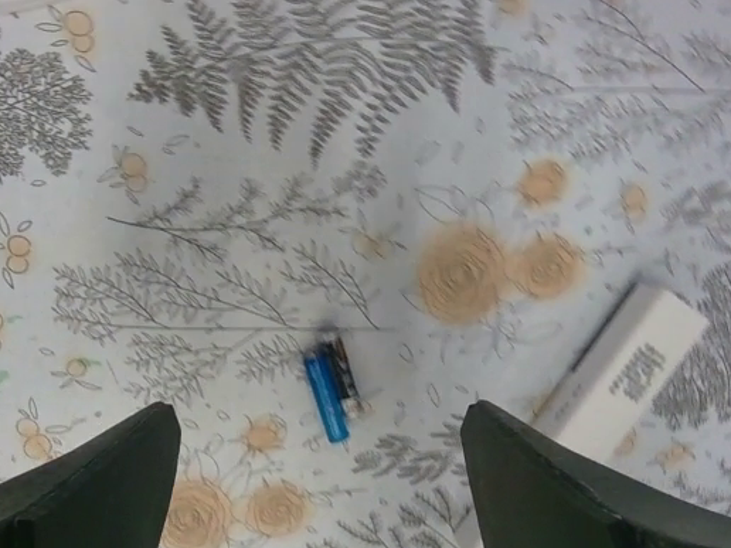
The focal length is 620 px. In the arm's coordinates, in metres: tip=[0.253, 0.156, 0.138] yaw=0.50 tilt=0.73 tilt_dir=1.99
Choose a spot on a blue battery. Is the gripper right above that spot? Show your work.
Blue battery: pixel (319, 366)
Spot straight below the gripper: (304, 337)
Offset right in the image ≈ 0.006 m
Offset up in the image ≈ -0.011 m
Image right, in the arm's axes = (cos(yaw), sin(yaw)) = (cos(0.50), sin(0.50)) = (0.878, 0.479)
Image up, in the arm's axes = (-sin(yaw), cos(yaw)) = (-0.479, 0.878)
Move = offset right × image right + offset up × image up = 0.006 × (0.878, 0.479) + (-0.011) × (-0.479, 0.878) = (0.011, -0.007) m
Goal = tip + move = (0.253, 0.156) + (0.011, -0.007) = (0.264, 0.149) m
Length of the move = √(0.011² + (-0.007)²) = 0.013 m
Lined up (within 0.02 m)? 0.013 < 0.02, so yes
